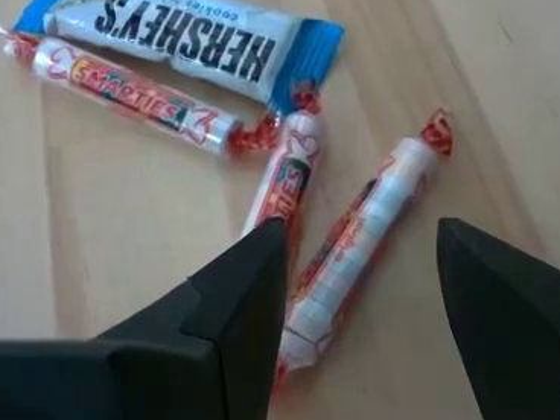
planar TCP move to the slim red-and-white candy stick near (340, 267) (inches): left 0.2, down 0.4
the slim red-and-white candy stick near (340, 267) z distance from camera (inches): 4.7
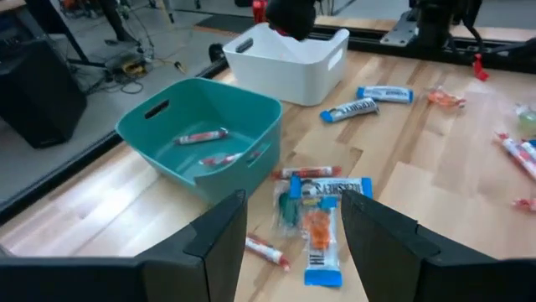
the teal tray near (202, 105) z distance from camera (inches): 17.1
